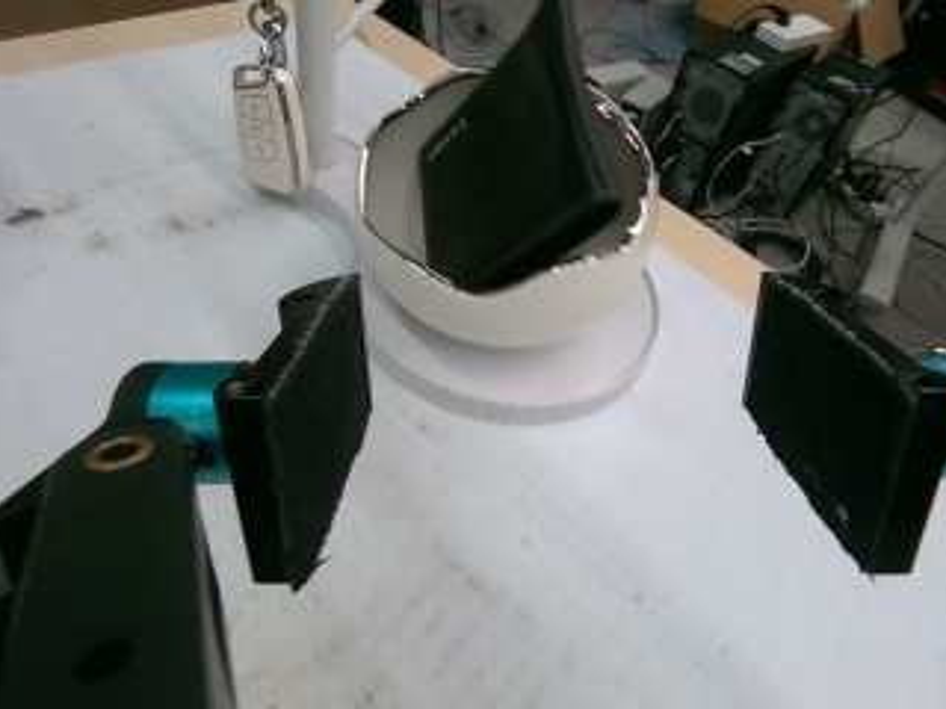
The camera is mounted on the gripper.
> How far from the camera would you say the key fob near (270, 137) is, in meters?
0.34 m
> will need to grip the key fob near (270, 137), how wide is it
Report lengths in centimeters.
4 cm
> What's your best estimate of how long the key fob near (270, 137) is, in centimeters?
7 cm
